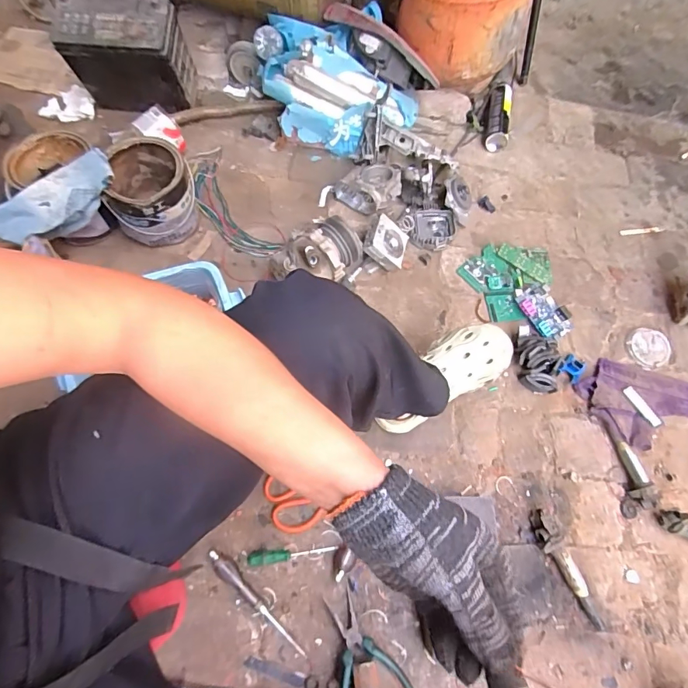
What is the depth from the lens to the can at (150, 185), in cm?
89.1
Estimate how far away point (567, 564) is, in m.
0.689
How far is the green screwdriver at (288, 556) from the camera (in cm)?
71.1
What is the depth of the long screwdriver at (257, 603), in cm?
67.1
